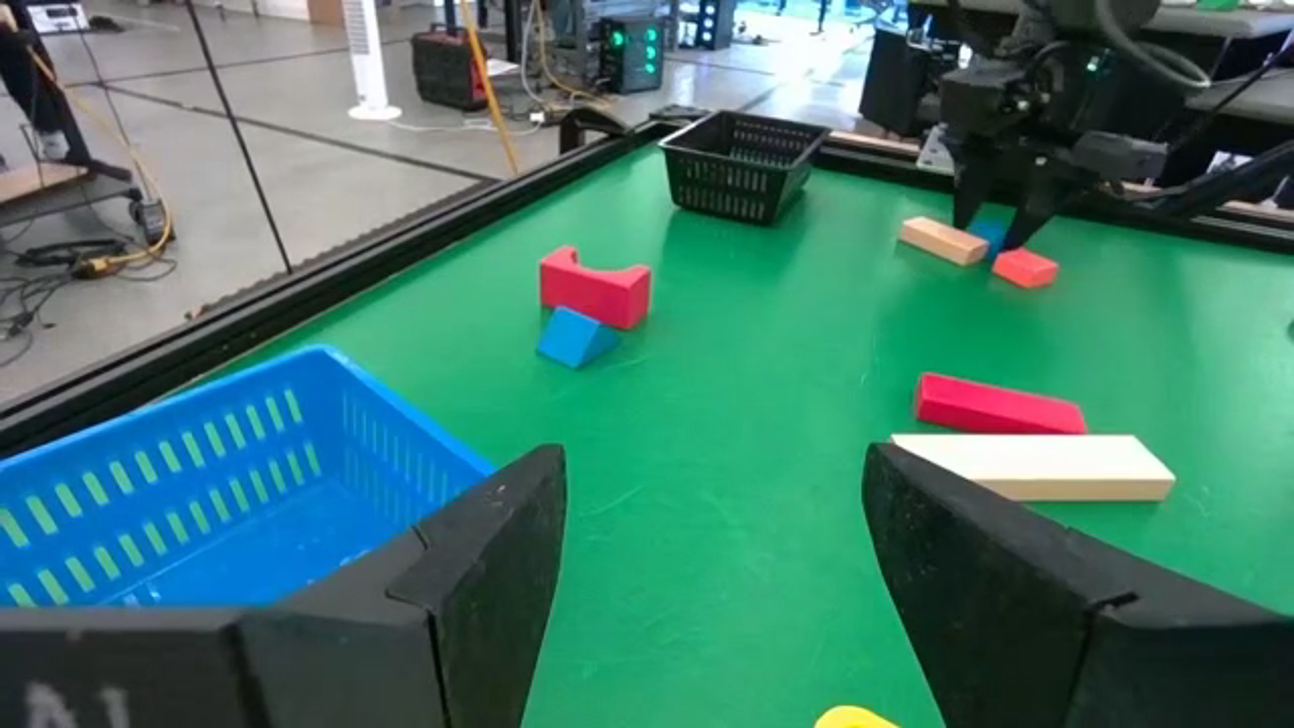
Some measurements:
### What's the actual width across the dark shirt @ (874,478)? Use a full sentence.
I don't see the dark shirt anywhere in the frame.

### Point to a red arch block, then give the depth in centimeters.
(597,284), 37.6 cm

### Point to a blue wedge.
(577,338)

